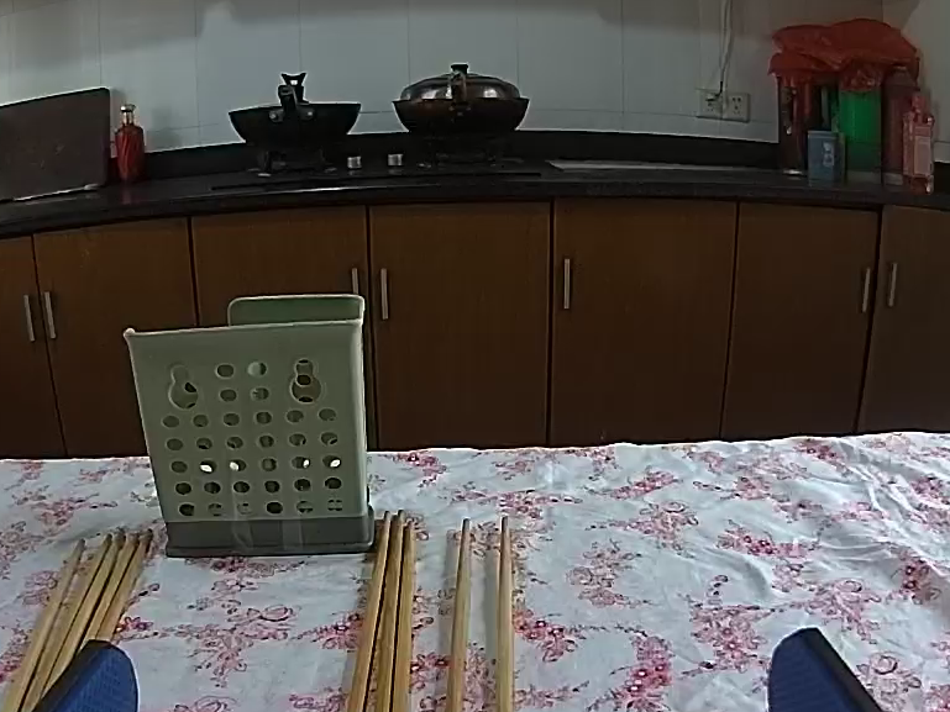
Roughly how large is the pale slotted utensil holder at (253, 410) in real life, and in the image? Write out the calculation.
Real size ≈ 15.0 cm
Opposite edges: (244, 297), (255, 553)
Apparent size = √((255 − 244)² + (553 − 297)²) = 256 px
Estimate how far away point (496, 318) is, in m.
1.555
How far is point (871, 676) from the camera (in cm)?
30.9
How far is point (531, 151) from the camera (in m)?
1.953
